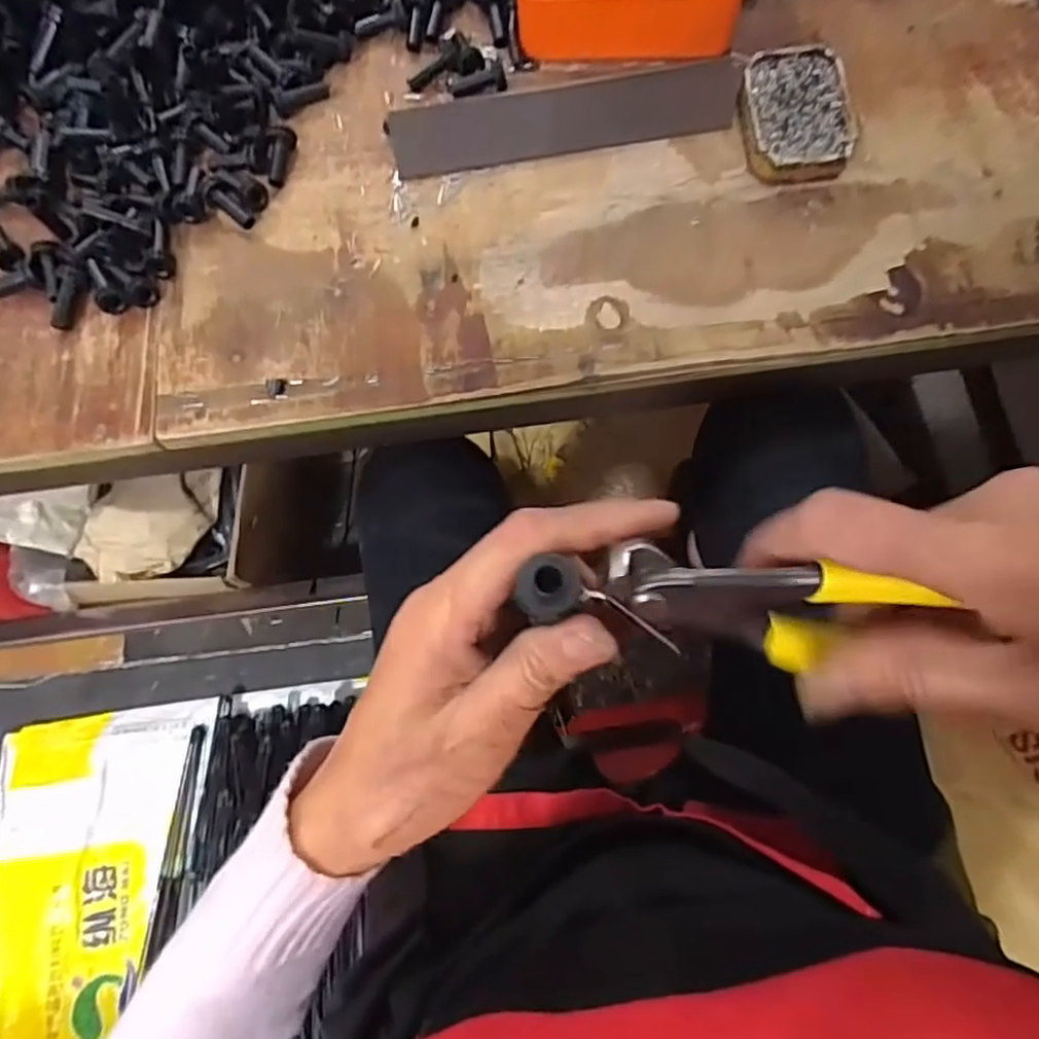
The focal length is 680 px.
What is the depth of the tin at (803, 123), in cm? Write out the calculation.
Endpoints: (795, 48), (795, 183)
Real size ≈ 8.5 cm
Apparent size = 183 − 48 = 135 px
Distance from the camera = focal length × real size / apparent size = 680 × 8.5 / 135 = 42.8 cm
